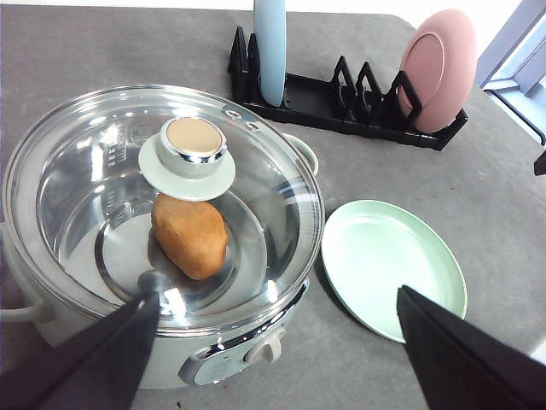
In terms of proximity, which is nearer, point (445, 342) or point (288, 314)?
point (445, 342)

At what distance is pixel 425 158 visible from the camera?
0.71 metres

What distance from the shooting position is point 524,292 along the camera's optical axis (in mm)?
581

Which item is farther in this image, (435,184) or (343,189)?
(435,184)

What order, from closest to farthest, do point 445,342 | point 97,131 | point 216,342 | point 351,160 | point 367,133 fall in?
1. point 445,342
2. point 216,342
3. point 97,131
4. point 351,160
5. point 367,133

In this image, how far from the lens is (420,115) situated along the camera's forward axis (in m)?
0.68

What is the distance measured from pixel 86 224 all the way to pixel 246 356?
19.5 centimetres

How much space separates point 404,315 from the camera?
4.69 inches

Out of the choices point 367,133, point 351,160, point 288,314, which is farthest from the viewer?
point 367,133

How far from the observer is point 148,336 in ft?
0.38

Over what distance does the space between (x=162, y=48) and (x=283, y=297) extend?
1.784 ft

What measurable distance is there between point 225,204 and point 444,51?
0.43 m

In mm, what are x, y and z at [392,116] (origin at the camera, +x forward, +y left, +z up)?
(730, -203, 165)

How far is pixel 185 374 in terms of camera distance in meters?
0.29

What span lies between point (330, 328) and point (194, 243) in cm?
20.0

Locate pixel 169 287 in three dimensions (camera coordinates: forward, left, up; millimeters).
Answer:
(369, 109, -79)

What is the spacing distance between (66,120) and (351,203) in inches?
14.09

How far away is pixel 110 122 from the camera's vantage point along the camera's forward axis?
0.35m

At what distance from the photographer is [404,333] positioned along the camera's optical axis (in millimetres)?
119

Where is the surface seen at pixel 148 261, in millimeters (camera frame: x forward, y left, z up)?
(380, 133, -56)

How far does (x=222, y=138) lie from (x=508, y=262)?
1.746 feet

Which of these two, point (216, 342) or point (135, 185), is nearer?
point (216, 342)

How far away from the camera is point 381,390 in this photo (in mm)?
415
